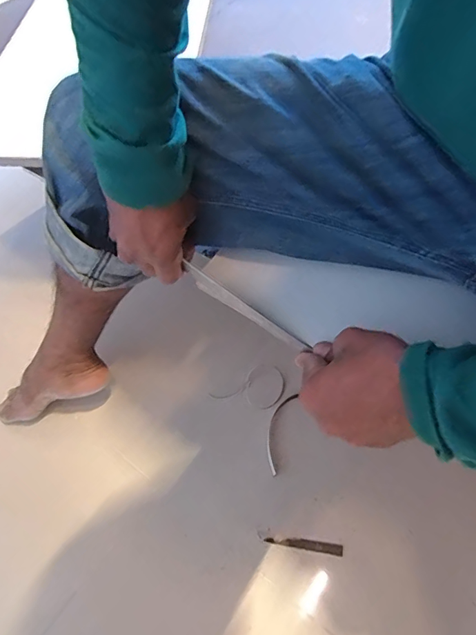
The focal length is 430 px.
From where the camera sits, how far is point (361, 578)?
1.964ft

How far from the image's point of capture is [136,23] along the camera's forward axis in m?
0.272

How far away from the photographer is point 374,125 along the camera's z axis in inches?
13.12

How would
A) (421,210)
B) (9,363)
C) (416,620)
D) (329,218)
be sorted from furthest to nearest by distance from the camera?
(9,363) → (416,620) → (329,218) → (421,210)

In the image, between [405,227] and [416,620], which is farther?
[416,620]

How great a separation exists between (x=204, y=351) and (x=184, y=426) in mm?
139

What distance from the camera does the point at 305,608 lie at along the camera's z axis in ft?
1.922

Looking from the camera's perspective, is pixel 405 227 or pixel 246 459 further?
pixel 246 459

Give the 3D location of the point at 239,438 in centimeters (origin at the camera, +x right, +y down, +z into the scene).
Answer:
(0.3, 19.9, 70.8)

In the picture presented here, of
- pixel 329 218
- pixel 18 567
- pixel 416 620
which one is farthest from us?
pixel 18 567

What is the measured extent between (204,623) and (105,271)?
48.6 centimetres

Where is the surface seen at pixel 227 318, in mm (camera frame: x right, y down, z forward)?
(-19, 2, 804)

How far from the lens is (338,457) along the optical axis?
0.685 m

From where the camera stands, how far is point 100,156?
333 millimetres

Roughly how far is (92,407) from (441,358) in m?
0.635

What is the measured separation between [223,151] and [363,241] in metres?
0.142

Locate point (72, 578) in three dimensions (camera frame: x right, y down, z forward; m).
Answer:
(-0.237, 0.374, 0.617)

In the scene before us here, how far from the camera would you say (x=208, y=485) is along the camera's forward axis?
0.673 m

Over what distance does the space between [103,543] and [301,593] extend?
293 mm

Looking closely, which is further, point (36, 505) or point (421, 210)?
point (36, 505)

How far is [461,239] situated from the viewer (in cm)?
31.3

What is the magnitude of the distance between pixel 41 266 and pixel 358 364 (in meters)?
0.812

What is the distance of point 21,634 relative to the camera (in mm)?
585
